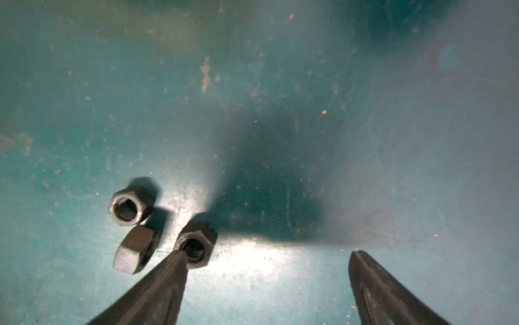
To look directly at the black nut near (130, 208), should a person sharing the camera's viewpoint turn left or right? left
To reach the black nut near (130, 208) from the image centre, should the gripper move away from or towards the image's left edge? towards
